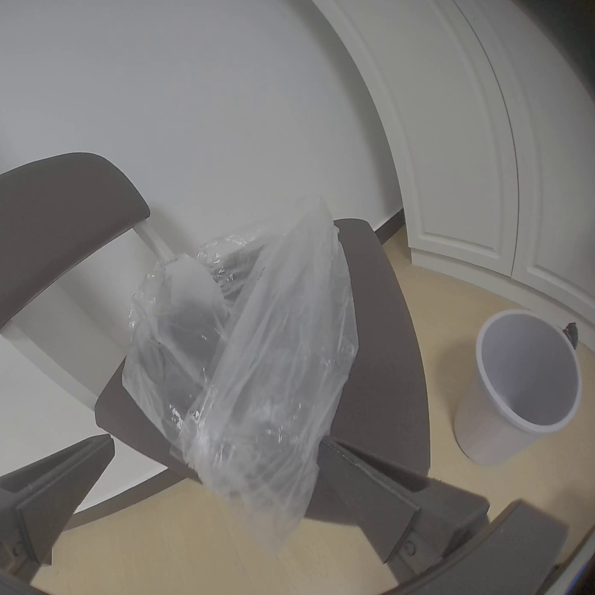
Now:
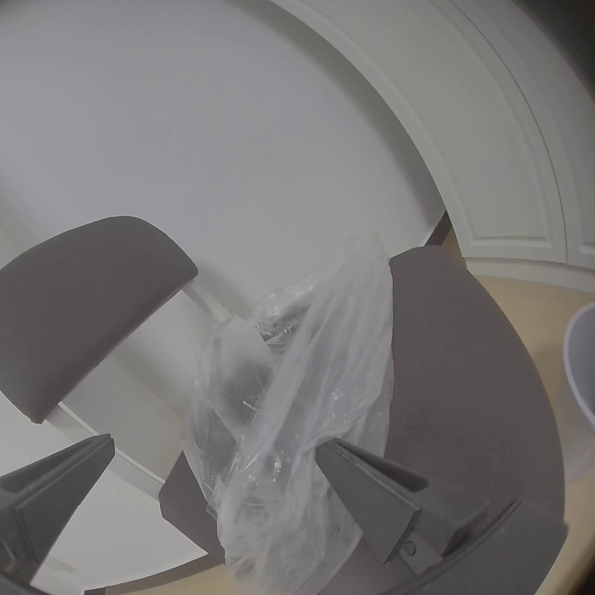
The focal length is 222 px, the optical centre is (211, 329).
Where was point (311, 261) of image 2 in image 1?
[262, 222]
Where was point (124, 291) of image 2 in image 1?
[78, 222]
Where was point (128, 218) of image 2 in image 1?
[90, 155]
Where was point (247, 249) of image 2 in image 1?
[203, 199]
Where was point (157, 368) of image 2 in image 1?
[104, 303]
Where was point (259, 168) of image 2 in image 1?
[229, 126]
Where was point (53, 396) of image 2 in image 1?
[7, 311]
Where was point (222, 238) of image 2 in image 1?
[180, 186]
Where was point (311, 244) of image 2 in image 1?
[265, 206]
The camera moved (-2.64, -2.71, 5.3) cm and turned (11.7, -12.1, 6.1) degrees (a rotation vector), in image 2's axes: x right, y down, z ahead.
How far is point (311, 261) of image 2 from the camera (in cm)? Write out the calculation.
Same point in image 1: (262, 222)
Lens distortion: too large to triangulate
Depth by eye ≈ 60.5 cm
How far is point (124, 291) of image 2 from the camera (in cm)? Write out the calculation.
Same point in image 1: (78, 222)
Lens distortion: too large to triangulate
Depth by eye ≈ 32.0 cm
